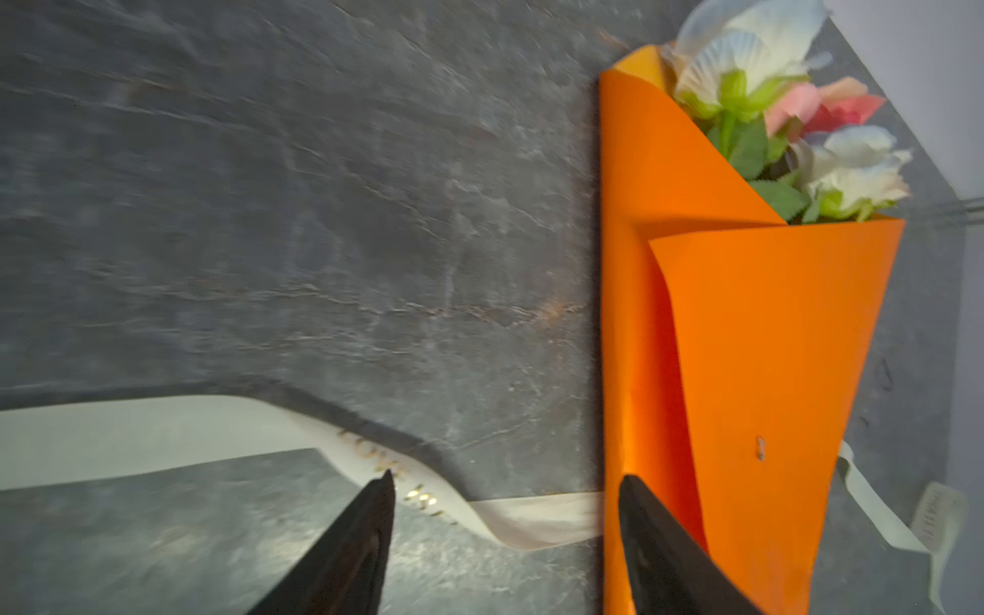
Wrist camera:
Q: Please say if the cream printed ribbon at x=94, y=441 is on the left or right of the tool.
a. left
b. right
A: a
Q: Would the gripper still be short of the cream printed ribbon at x=94, y=441 after advancing 1 cm in the direction it points?
a. Yes
b. No
A: a
